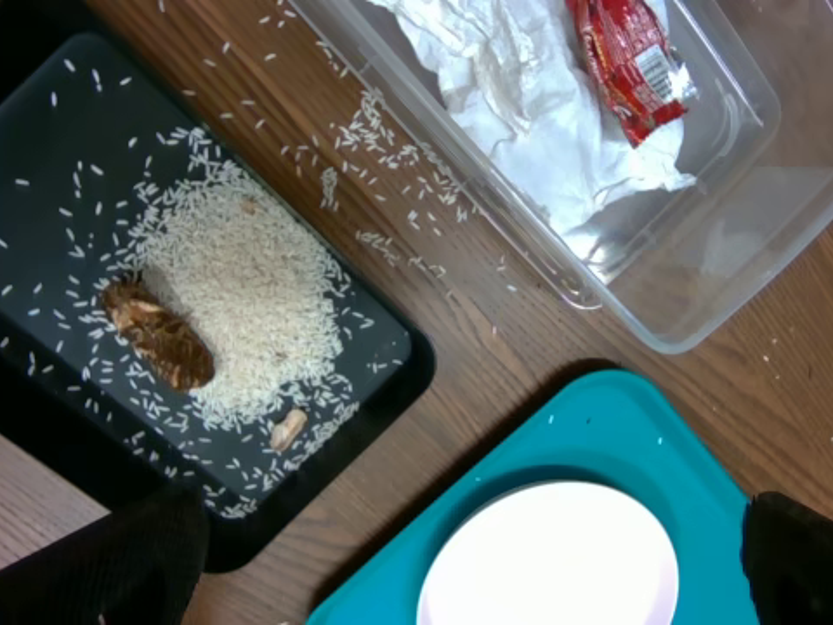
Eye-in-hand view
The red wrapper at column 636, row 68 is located 291 millimetres from the end effector's fingertips.
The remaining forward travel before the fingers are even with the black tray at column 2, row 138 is 220 millimetres.
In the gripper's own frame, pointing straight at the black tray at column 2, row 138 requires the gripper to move up.
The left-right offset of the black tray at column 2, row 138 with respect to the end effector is 240 millimetres to the left.
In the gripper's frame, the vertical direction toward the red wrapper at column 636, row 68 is up.
